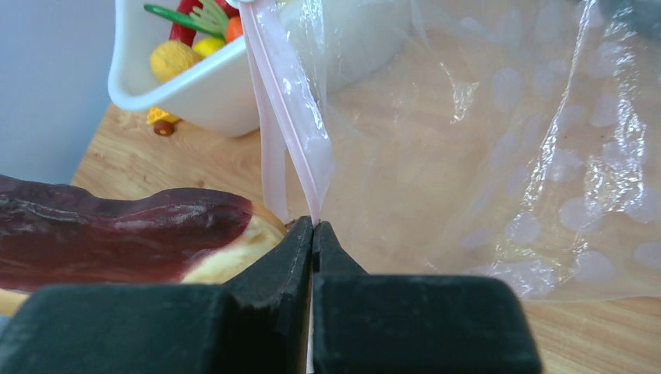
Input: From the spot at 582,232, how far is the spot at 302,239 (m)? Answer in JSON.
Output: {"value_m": 0.251}
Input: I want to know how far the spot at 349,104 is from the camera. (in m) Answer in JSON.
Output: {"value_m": 0.392}
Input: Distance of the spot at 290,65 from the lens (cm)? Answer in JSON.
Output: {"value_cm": 14.3}
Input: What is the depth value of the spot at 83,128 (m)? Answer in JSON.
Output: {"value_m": 0.666}
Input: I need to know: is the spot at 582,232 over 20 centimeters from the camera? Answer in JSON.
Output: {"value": true}
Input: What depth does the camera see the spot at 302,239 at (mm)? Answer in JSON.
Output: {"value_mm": 115}
